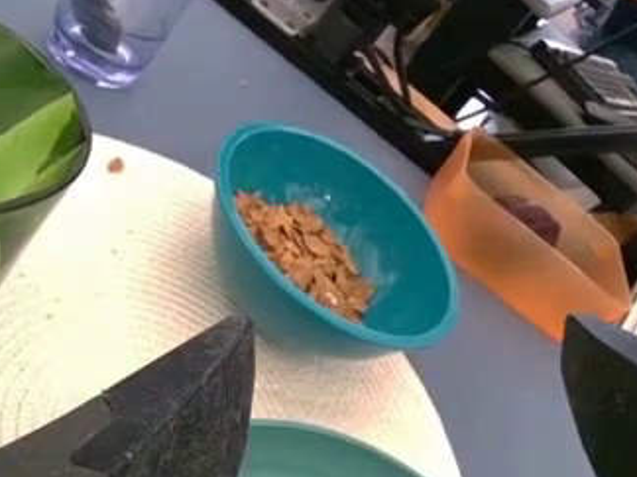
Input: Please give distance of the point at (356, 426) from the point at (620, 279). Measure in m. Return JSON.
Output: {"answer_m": 0.328}
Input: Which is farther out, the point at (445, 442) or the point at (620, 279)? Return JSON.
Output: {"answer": "point at (620, 279)"}
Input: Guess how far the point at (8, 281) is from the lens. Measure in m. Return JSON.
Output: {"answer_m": 0.286}
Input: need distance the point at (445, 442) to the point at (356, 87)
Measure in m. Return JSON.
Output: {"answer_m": 0.368}
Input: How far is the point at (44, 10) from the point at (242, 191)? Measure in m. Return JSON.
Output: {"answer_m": 0.207}
